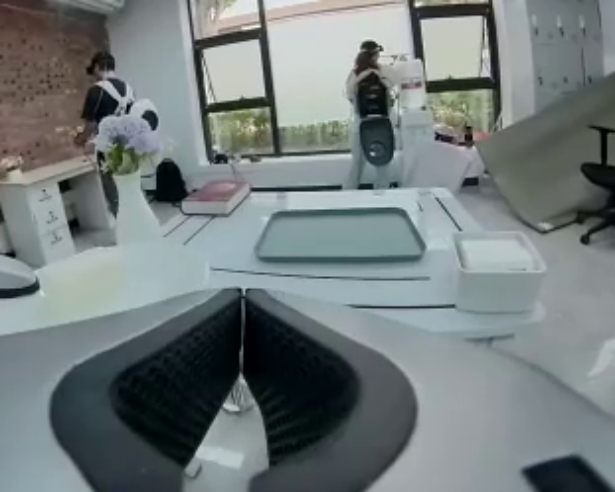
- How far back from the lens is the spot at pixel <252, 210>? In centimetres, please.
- 88 cm, roughly.
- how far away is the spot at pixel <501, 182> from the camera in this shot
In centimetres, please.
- Roughly 245 cm.
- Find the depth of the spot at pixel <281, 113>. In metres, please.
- It's 3.29 m away.
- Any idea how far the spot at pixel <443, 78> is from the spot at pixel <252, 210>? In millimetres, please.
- That's roughly 3229 mm.
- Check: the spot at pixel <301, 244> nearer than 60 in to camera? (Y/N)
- Y.
